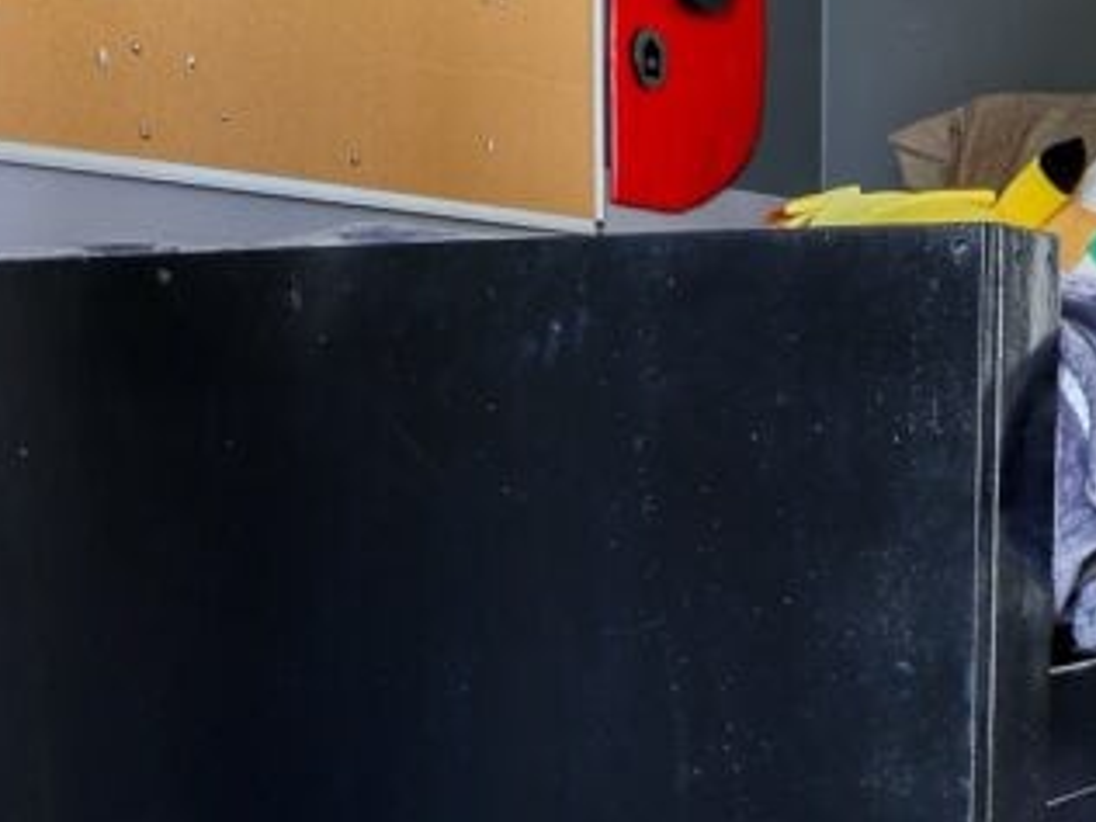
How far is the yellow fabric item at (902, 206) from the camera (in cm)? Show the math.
Endpoints: (788, 202), (1069, 200)
True size ≈ 18.7 cm
Size in pixels = √((1069 - 788)² + (202 - 200)²) = 281 px
Focal length ≈ 2300 px
Distance from the camera = focal length · true size / size in pixels = 2300 · 18.7 / 281 = 153.1 cm
